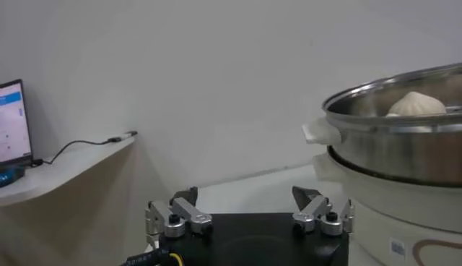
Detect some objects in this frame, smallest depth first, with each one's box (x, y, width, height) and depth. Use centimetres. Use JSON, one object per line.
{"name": "stainless steel steamer basket", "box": [323, 64, 139, 122], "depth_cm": 22.5}
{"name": "white electric steamer pot", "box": [302, 64, 160, 202], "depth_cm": 25.1}
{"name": "white steamed bun", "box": [386, 92, 60, 25], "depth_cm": 36.7}
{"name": "black usb cable", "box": [32, 131, 106, 37], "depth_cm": 63.5}
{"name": "laptop", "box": [0, 80, 32, 106], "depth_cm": 69.4}

